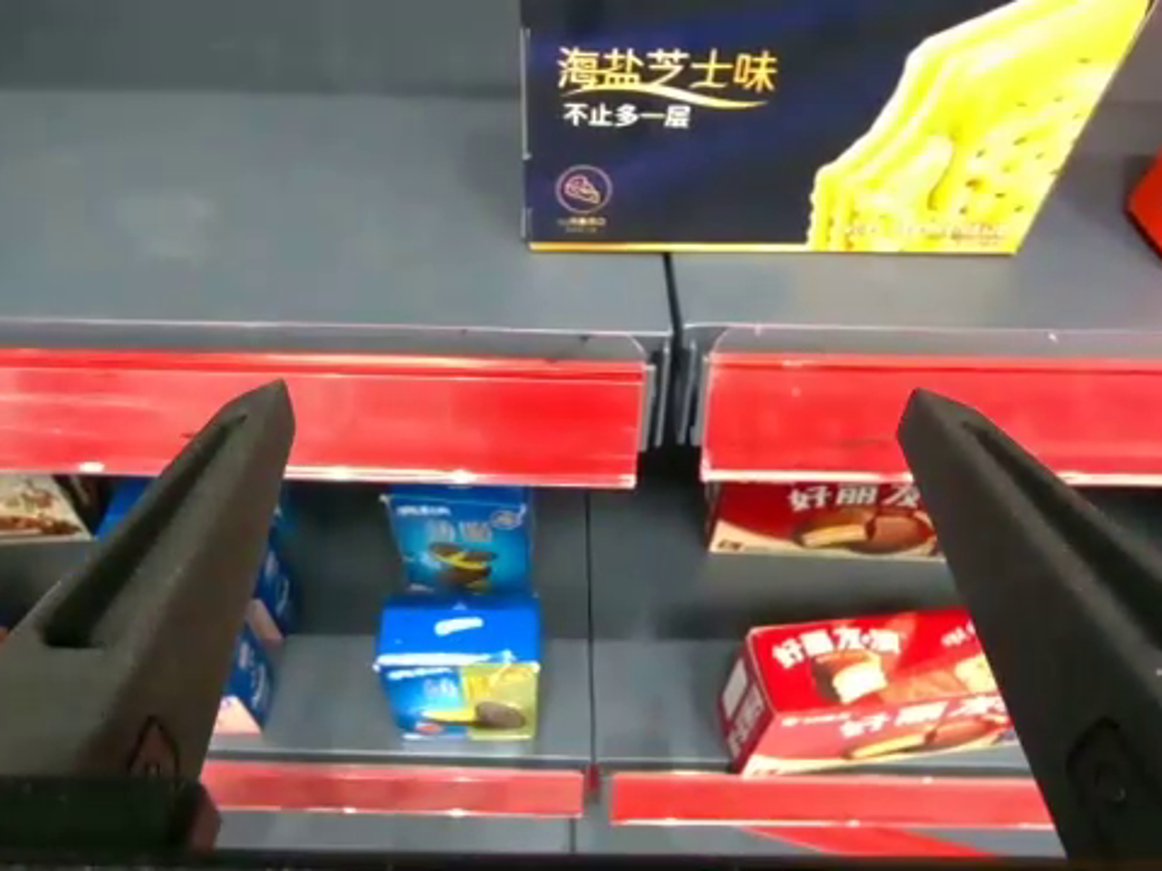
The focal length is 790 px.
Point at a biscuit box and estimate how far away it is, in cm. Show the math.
Location: (751, 124)
Edge pixels: (524, 127), (1083, 127)
Span in the image = 1083 - 524 = 559 px
Real span ≈ 15.1 cm
Distance from the camera = focal length · real span / span in the image = 790 · 15.1 / 559 = 21.3 cm
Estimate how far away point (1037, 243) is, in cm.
25.1
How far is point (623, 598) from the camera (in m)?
0.604
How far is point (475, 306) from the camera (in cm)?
23.7
